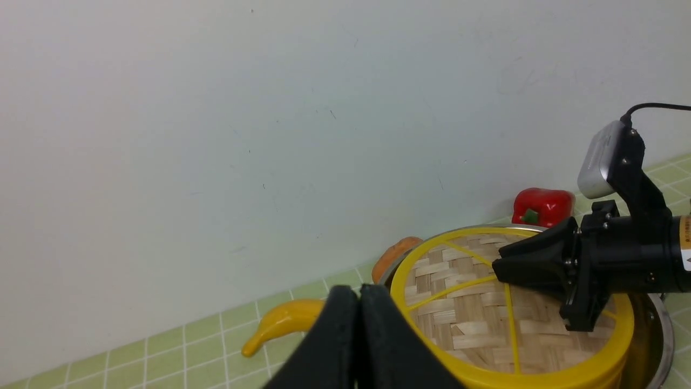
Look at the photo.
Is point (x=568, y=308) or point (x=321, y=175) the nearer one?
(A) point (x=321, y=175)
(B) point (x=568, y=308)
B
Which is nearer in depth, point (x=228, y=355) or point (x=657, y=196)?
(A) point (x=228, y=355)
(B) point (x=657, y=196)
B
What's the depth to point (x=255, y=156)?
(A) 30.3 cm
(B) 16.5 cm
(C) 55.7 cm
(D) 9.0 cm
C
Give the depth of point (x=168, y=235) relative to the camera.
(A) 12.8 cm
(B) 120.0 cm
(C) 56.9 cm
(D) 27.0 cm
C
